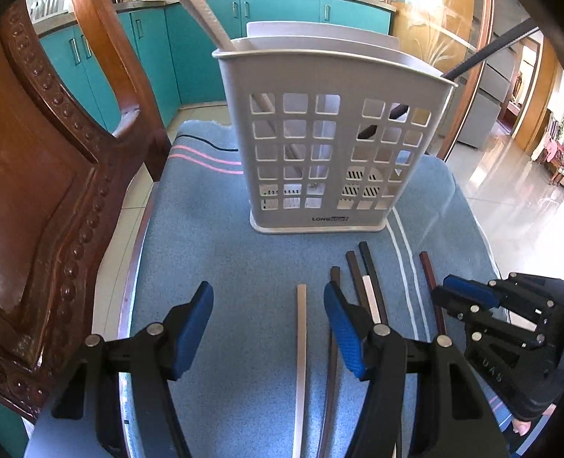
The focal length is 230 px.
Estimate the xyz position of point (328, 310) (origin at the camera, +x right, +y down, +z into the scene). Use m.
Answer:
(0.024, 0.042, 0.110)

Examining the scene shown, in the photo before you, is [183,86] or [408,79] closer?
[408,79]

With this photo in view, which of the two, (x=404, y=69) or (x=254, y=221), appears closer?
(x=404, y=69)

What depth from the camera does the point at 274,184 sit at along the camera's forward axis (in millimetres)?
158

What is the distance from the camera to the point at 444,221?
0.205 m

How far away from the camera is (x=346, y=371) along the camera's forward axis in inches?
5.28

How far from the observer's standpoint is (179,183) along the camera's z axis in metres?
0.201

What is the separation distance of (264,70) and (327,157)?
6.8cm

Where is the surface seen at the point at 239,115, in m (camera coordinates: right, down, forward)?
(-0.022, -0.061, 0.109)

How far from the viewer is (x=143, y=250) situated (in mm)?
161

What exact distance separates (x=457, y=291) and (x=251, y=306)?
0.162 m

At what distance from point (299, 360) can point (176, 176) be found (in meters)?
0.196

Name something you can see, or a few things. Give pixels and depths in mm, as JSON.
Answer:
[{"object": "pale chopstick", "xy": [300, 345], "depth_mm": 146}, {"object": "white lattice utensil holder", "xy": [324, 147], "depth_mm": 131}, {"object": "blue cloth", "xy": [218, 271], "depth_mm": 175}]

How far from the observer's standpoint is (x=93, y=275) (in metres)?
0.105

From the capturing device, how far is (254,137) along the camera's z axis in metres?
0.123

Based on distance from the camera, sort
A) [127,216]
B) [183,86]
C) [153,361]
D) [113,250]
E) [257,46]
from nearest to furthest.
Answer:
1. [153,361]
2. [257,46]
3. [113,250]
4. [127,216]
5. [183,86]

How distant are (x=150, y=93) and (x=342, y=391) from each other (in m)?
0.330

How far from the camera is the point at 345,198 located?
0.170m
